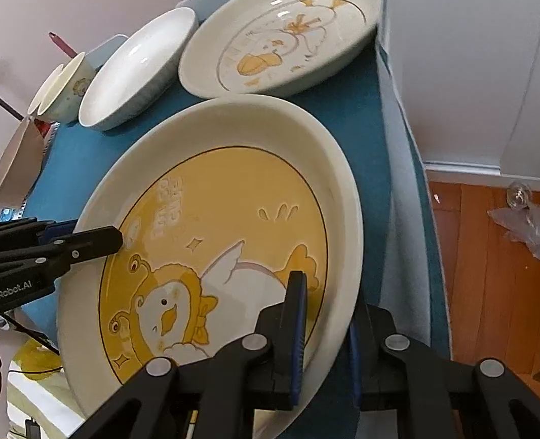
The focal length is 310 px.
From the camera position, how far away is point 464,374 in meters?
0.06

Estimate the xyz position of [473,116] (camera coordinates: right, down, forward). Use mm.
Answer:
(488, -250, 608)

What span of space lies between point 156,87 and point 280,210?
22.1 cm

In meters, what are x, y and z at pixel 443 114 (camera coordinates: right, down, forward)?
(0.421, -0.260, 0.648)

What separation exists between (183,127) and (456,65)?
0.59 m

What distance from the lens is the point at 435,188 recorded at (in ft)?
3.02

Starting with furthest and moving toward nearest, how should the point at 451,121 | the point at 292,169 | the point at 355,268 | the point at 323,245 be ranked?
the point at 451,121
the point at 292,169
the point at 323,245
the point at 355,268

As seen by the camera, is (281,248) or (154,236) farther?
(154,236)

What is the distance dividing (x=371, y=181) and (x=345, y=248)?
8.1cm

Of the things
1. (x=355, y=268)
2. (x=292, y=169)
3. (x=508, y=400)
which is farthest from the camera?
(x=292, y=169)

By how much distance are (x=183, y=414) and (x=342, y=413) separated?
0.09m

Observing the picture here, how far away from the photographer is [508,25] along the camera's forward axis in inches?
13.55

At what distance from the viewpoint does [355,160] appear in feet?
0.58

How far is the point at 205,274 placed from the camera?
16.5cm

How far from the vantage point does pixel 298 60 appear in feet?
0.74

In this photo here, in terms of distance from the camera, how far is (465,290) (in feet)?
2.51

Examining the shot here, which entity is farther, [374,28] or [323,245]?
[374,28]

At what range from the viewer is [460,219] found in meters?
0.84

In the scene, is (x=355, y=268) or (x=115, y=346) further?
(x=115, y=346)

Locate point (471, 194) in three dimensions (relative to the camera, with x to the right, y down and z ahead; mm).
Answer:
(644, -76, 848)

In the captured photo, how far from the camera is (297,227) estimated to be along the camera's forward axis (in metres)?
0.15

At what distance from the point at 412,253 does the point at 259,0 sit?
0.30m

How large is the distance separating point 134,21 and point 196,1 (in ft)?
3.68
